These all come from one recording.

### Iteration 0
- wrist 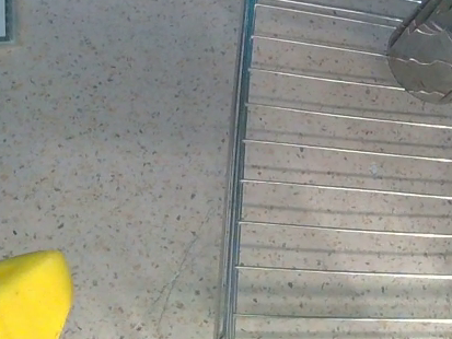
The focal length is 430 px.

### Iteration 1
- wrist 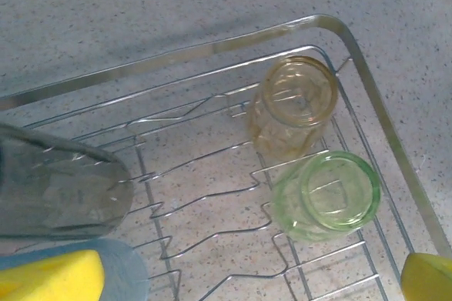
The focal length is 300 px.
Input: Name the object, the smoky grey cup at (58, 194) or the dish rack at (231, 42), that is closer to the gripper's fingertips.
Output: the smoky grey cup
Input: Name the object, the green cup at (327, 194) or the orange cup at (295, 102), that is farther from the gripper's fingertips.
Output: the orange cup
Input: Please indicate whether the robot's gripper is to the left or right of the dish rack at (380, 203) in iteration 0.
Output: left
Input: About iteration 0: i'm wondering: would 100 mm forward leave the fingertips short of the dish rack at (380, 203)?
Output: yes
